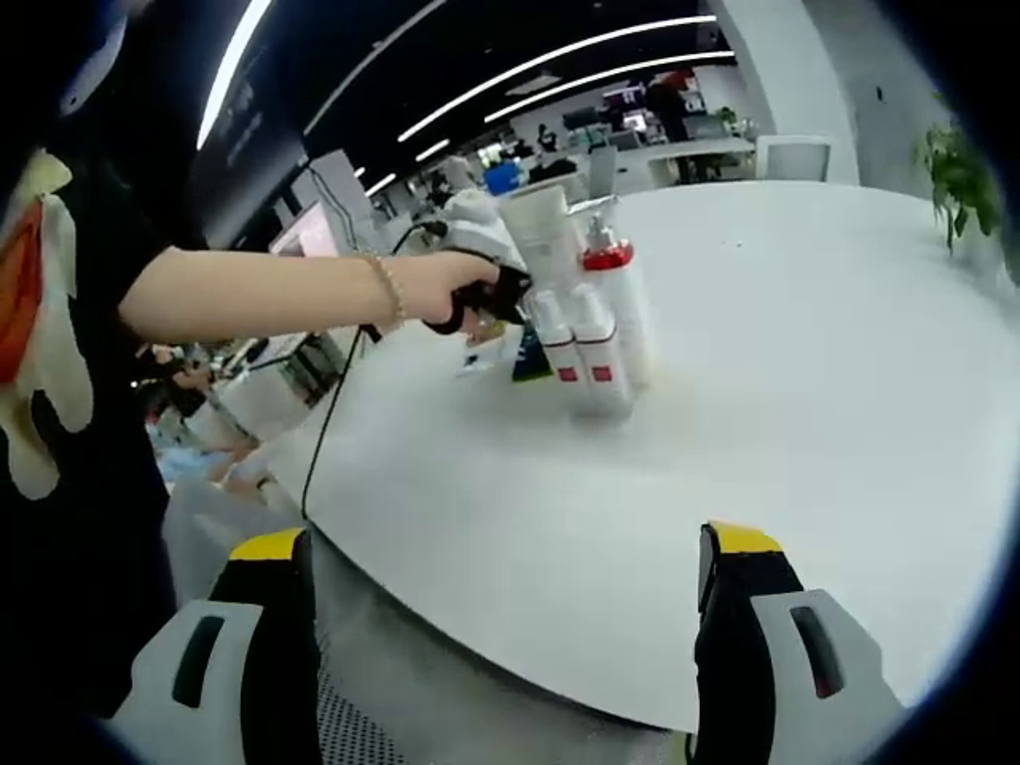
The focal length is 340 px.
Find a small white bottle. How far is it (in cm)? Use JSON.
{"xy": [611, 394], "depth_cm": 26.3}
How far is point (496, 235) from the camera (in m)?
0.323
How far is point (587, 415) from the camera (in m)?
0.297
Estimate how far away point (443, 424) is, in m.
0.382
